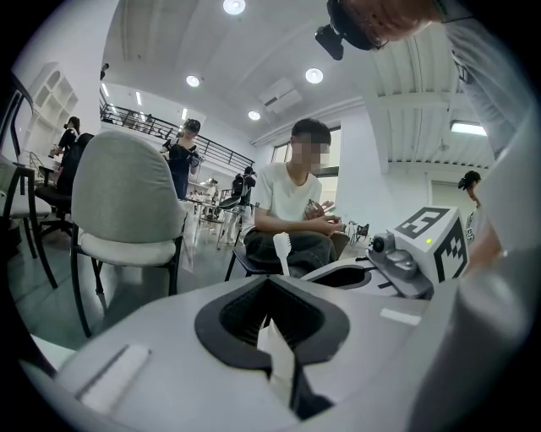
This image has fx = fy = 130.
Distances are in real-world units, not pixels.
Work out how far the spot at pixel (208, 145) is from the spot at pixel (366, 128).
589.1 cm.
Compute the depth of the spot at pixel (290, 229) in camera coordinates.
54.2 cm.
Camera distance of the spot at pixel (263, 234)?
59.9 cm.
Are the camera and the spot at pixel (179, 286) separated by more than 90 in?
No.
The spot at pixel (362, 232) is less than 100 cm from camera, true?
No.
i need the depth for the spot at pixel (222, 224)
245.6 cm.
